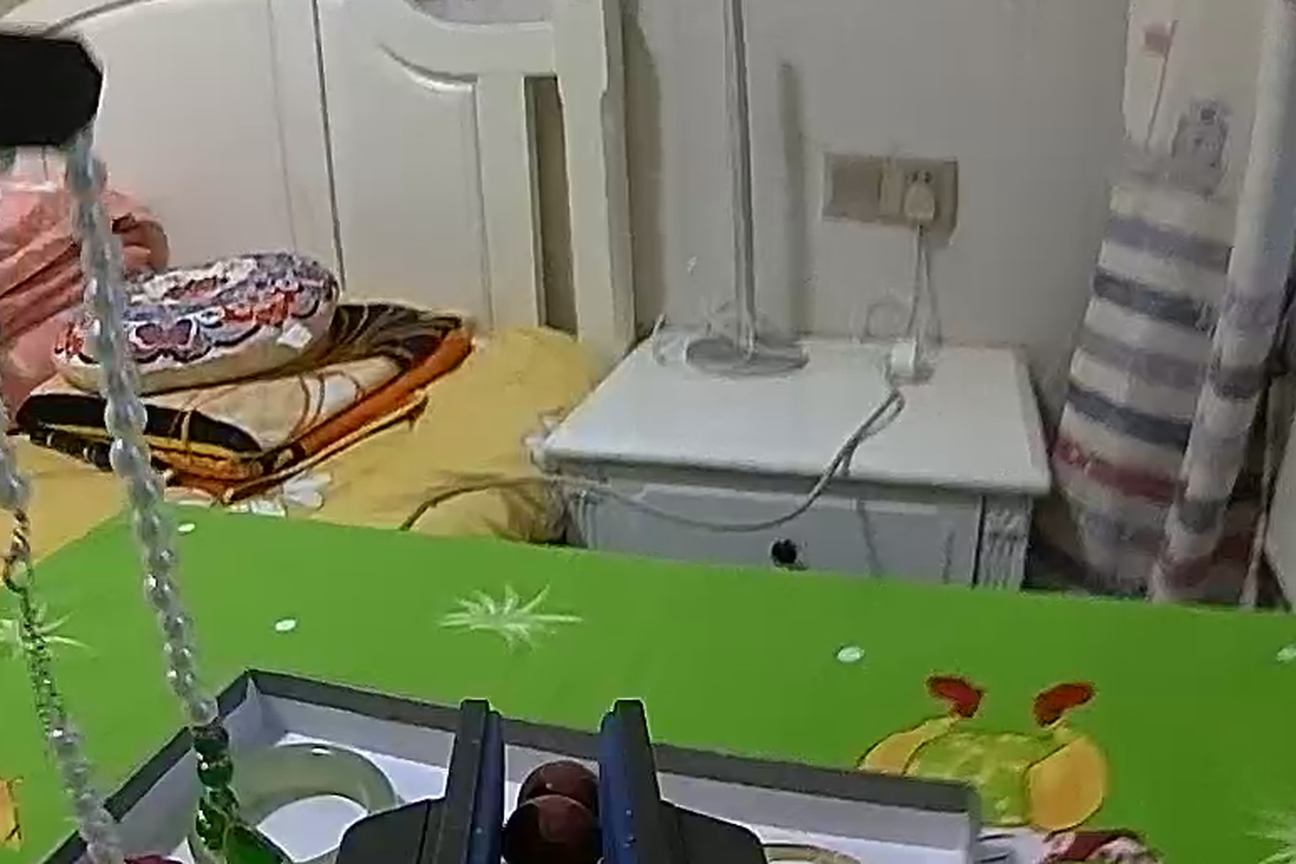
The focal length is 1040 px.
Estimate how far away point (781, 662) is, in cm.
44.4
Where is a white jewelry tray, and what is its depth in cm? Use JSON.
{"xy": [841, 831], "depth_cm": 33.5}
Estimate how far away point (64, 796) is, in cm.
38.7
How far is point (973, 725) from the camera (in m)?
0.388
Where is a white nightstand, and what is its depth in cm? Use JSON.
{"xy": [935, 499], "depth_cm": 96.7}
